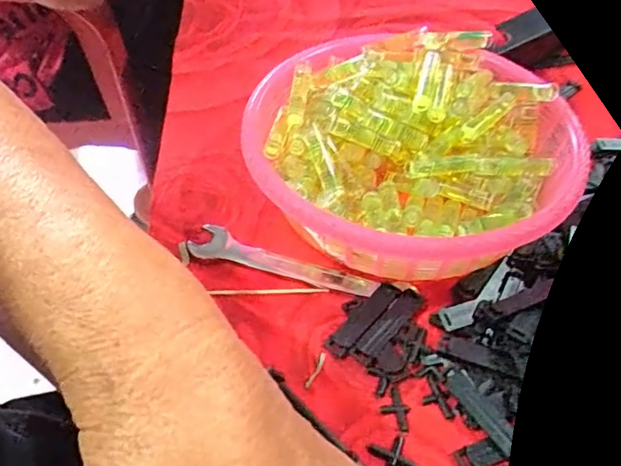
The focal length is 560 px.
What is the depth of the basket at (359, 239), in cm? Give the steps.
Edge pixels: (241, 156), (590, 156)
True size ≈ 18.7 cm
Size in pixels = 590 − 241 = 349 px
Distance = focal length × true size ÷ size in pixels = 560 × 18.7 ÷ 349 = 30.0 cm
